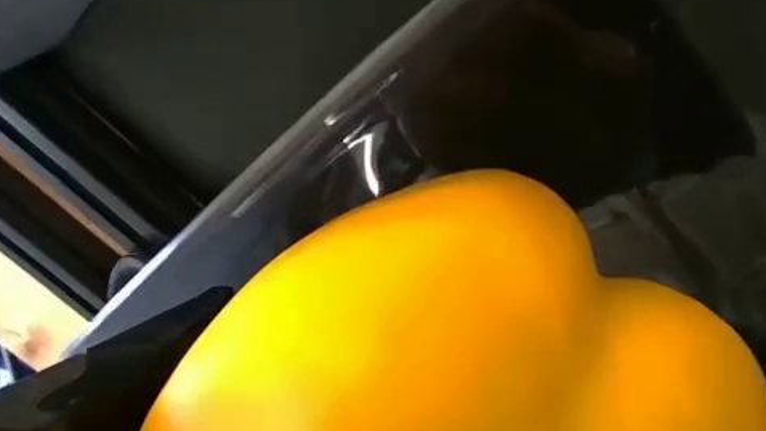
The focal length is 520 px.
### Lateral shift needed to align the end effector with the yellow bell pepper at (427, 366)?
Left by 5 mm

